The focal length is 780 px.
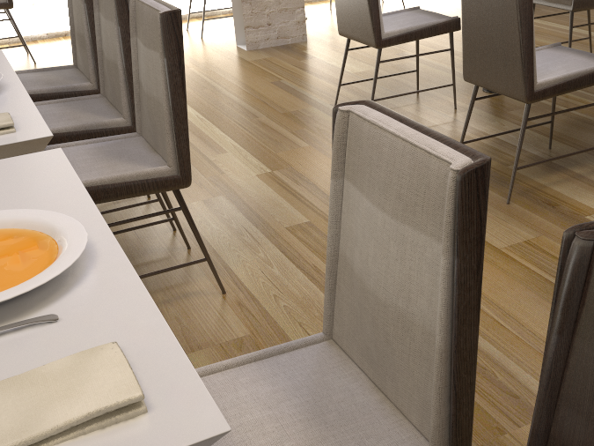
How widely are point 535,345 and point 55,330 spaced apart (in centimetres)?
153

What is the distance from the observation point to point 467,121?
3.24m

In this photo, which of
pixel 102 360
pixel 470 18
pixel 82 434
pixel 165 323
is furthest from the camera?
pixel 470 18

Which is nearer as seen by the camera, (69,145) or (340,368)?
(340,368)

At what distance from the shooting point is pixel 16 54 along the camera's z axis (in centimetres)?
612

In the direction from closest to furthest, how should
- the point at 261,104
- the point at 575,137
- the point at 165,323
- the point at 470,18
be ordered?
the point at 165,323, the point at 470,18, the point at 575,137, the point at 261,104

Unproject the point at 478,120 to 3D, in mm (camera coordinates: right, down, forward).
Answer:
(932, -528, 3960)

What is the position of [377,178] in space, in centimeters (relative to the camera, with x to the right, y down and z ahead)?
(12, -7, 119)

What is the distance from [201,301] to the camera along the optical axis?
254 cm

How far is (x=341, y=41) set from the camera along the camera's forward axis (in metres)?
5.80

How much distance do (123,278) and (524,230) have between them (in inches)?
79.0

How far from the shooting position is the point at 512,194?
3.10 m

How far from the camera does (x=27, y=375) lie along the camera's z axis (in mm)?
900

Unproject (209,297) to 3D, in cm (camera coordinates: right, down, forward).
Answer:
(-28, 24, 255)

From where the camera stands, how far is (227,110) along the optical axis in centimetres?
442

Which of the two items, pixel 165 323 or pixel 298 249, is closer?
pixel 165 323

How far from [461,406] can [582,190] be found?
7.18ft

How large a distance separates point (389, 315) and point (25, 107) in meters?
1.15

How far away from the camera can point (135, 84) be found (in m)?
2.57

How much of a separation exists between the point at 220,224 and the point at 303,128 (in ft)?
3.77

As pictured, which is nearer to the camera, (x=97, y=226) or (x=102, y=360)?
(x=102, y=360)

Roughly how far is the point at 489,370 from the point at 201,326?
34.6 inches

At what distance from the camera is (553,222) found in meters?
2.84
